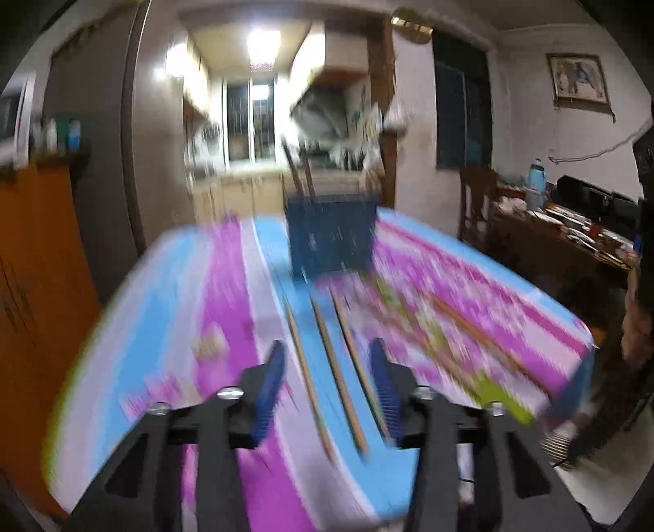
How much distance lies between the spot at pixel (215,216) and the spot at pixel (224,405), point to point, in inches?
approx 101.0 in
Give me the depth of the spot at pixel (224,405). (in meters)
I'd estimate 0.068 m.
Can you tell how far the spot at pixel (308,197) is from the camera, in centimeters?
33.1 cm, roughly.
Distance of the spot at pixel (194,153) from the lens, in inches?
109.5 in or so.
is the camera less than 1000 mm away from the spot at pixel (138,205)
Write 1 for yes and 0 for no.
1
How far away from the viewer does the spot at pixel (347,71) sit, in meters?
I'd say 1.435 m.
